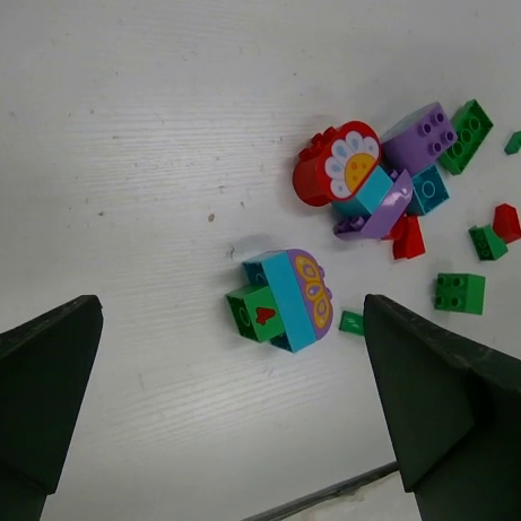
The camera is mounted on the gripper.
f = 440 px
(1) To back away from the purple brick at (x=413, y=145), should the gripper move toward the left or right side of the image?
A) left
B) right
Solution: A
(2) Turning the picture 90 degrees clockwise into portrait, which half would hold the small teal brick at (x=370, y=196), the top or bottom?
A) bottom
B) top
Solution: A
